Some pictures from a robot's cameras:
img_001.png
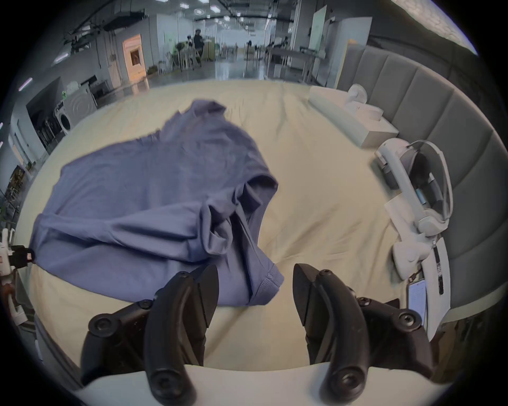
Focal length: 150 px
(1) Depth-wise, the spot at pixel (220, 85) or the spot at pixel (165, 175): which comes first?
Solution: The spot at pixel (165, 175).
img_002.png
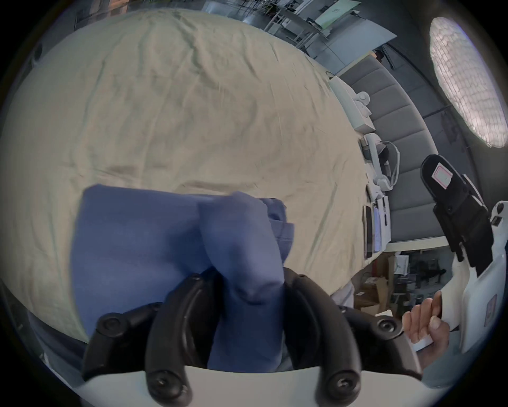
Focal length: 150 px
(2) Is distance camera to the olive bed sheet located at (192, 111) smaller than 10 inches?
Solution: Yes.
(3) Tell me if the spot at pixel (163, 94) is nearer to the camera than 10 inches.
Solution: Yes.
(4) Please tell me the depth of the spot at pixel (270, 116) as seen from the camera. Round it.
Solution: 10 inches.
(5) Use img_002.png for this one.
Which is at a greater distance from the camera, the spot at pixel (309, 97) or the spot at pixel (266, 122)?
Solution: The spot at pixel (309, 97).
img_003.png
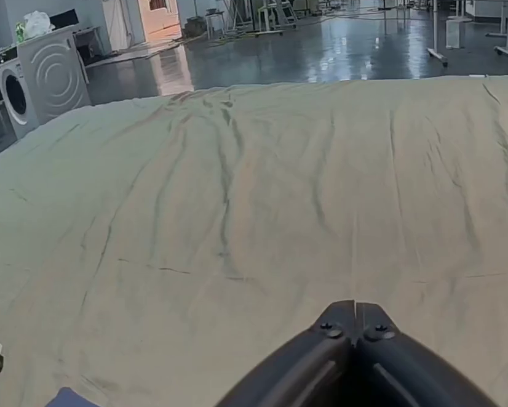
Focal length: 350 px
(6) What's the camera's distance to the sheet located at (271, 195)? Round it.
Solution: 21 inches.
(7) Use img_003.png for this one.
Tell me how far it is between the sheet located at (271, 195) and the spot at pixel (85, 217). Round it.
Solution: 13 inches.
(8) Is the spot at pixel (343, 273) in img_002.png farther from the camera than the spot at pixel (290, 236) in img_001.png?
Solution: Yes.
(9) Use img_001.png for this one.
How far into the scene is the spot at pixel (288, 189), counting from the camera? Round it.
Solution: 9 inches.
